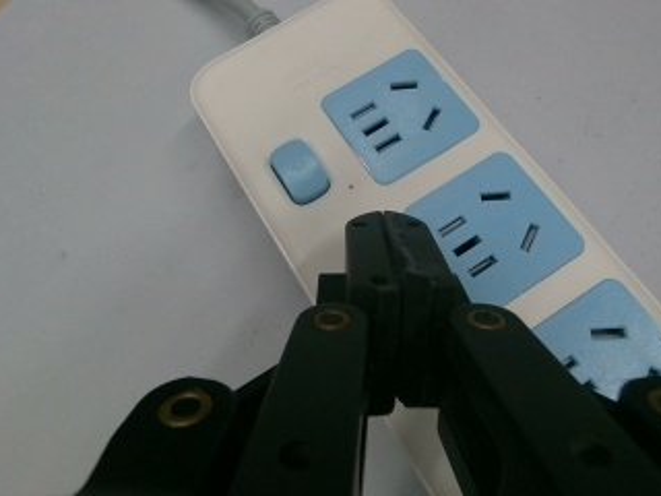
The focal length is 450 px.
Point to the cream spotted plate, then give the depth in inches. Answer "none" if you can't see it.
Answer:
none
Identify whichever of the blue switch and the spot at x=604, y=36 lies farther from the camera. Reply in plain English. Answer "none" if you can't see it.
Answer:
Of the blue switch and the spot at x=604, y=36, the more remote from the camera is the spot at x=604, y=36.
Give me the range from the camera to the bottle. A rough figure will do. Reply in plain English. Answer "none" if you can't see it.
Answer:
none
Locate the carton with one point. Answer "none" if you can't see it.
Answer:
none
What's the depth to the spot at x=25, y=259? A rough figure will do. Reply in plain English.
Answer:
The distance between the camera and the spot at x=25, y=259 comes out to 6 in.
